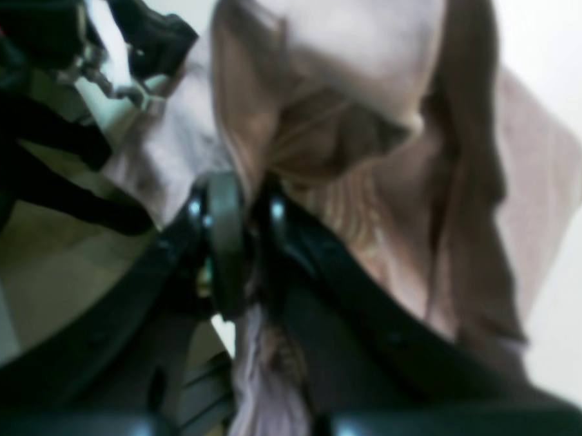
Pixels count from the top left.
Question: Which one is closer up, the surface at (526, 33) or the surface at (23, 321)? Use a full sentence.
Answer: Between the surface at (526, 33) and the surface at (23, 321), the lens is nearest to the surface at (526, 33).

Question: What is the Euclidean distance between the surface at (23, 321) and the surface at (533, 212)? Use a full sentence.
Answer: The estimated distance from the surface at (533, 212) to the surface at (23, 321) is 1638 millimetres.

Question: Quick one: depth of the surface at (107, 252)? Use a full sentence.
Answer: The camera sees the surface at (107, 252) at a depth of 1196 millimetres.

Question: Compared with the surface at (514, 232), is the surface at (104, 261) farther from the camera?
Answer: Yes.

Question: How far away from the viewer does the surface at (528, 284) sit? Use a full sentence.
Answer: The distance from the camera to the surface at (528, 284) is 182 millimetres.

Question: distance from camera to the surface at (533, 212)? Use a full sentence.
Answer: The z-distance from the camera to the surface at (533, 212) is 182 millimetres.

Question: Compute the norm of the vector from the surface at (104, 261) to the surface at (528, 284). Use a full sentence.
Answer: distance from the surface at (104, 261) to the surface at (528, 284) is roughly 1285 millimetres

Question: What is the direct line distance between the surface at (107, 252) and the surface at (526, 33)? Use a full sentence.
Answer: The distance of the surface at (107, 252) from the surface at (526, 33) is about 1280 millimetres.

